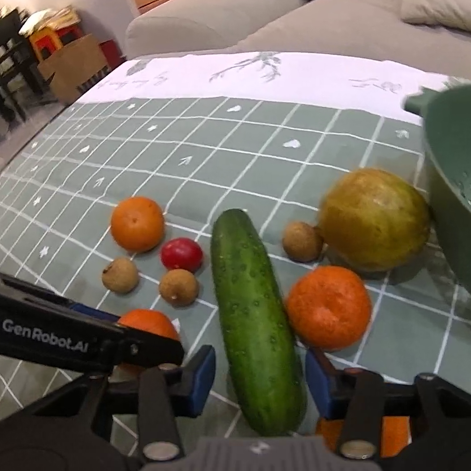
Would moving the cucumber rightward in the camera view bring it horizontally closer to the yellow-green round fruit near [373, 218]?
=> yes
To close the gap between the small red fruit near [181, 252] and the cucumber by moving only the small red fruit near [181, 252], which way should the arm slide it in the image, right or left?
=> right
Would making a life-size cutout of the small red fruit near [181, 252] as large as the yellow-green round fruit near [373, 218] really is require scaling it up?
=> yes
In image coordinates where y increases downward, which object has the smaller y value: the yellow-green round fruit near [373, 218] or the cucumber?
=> the yellow-green round fruit
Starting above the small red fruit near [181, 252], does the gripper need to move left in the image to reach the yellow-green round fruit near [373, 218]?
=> no
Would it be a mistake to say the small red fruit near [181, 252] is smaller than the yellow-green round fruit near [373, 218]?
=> no
